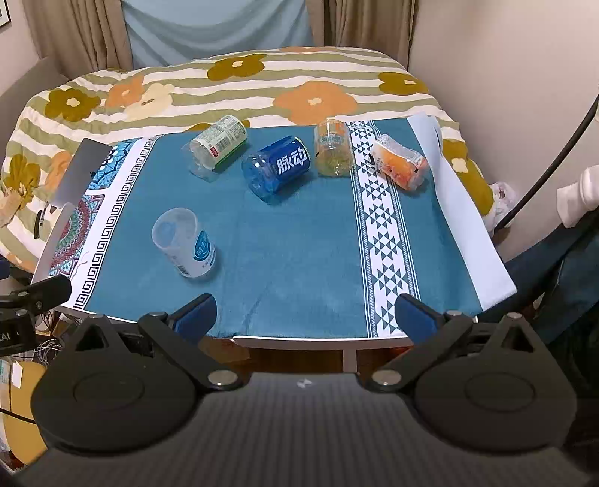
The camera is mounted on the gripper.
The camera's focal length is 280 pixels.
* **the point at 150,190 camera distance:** 43.5 centimeters
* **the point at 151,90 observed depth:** 101.0 centimeters
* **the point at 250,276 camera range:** 34.3 centimeters
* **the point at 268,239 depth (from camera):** 37.3 centimeters
